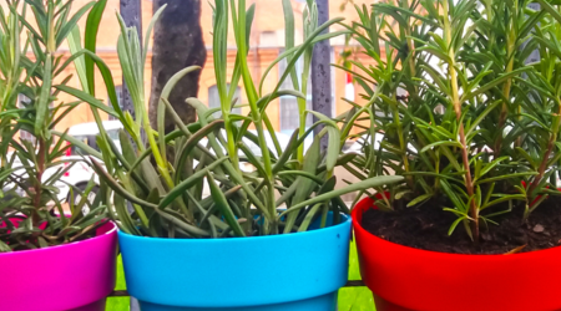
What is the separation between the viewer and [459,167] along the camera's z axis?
0.54 m

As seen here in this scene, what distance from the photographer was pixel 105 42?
8.54m

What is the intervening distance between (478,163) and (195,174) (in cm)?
20

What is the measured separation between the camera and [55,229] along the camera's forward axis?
1.93 feet

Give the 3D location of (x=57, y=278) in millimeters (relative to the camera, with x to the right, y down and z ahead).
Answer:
(-151, 83, 498)

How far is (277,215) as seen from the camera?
549 mm

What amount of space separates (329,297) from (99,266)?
17 centimetres

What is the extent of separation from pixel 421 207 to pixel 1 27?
0.39 m

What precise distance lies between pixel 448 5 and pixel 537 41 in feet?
0.23

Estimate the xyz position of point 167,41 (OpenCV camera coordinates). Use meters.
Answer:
(-0.18, -0.18, 1.20)

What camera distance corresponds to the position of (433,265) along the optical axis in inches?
19.5

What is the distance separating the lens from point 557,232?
1.80ft

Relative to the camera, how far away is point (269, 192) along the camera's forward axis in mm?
542

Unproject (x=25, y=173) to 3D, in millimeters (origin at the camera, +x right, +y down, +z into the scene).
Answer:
(-218, 15, 628)

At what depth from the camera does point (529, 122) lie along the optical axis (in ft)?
1.91

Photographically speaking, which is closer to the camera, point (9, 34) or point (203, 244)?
point (203, 244)

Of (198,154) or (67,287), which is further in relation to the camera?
(198,154)

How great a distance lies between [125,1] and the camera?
0.69 m

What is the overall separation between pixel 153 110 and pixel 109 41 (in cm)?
699

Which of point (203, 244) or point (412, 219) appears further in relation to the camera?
point (412, 219)

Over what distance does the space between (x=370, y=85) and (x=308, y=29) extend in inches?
3.0
